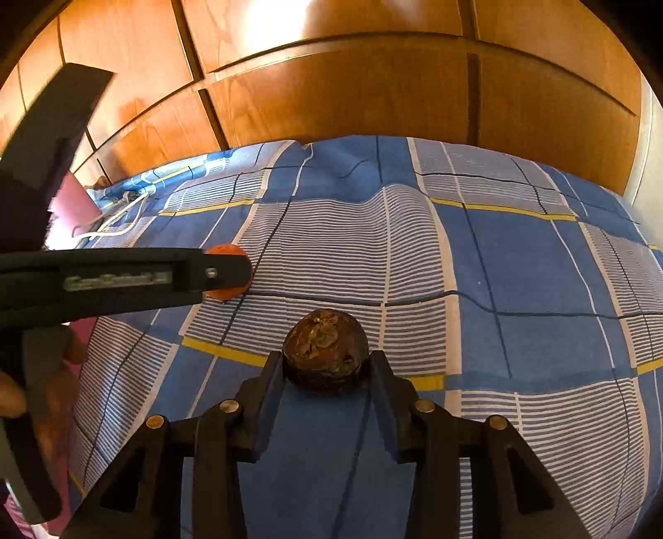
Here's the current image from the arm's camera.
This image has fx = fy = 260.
- deeper of the dark brown wrinkled fruit and the blue plaid cloth: the blue plaid cloth
- width of the dark brown wrinkled fruit: 0.039 m
- point-to-point distance the dark brown wrinkled fruit at x=325, y=348–the blue plaid cloth at x=505, y=283: 0.124 m
